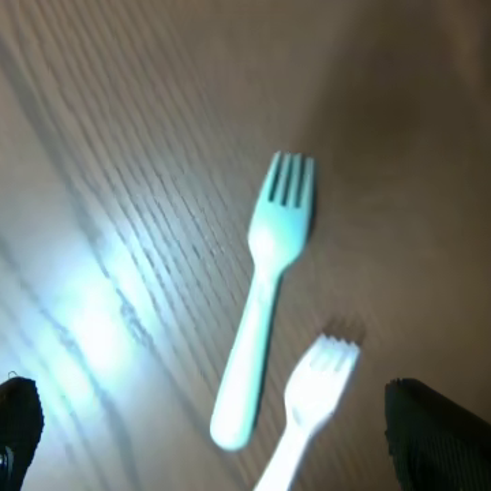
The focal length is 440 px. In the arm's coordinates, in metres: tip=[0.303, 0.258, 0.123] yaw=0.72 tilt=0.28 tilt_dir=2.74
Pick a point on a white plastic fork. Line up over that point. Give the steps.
White plastic fork: pixel (281, 213)
Where the gripper would land: (236, 261)
Error right in the image ≈ 0.021 m
Error up in the image ≈ 0.027 m
Image right, in the arm's axes = (cos(yaw), sin(yaw)) = (cos(0.72), sin(0.72)) = (0.752, 0.659)
Image up, in the arm's axes = (-sin(yaw), cos(yaw)) = (-0.659, 0.752)
Move = error right × image right + error up × image up = 0.021 × (0.752, 0.659) + 0.027 × (-0.659, 0.752) = (-0.002, 0.034) m
New position = tip + move = (0.303, 0.258) + (-0.002, 0.034) = (0.301, 0.292) m
Length of the move = √((-0.002)² + 0.034²) = 0.034 m
Lined up to begin with (within 0.02 m)? 0.034 ≥ 0.02, so no
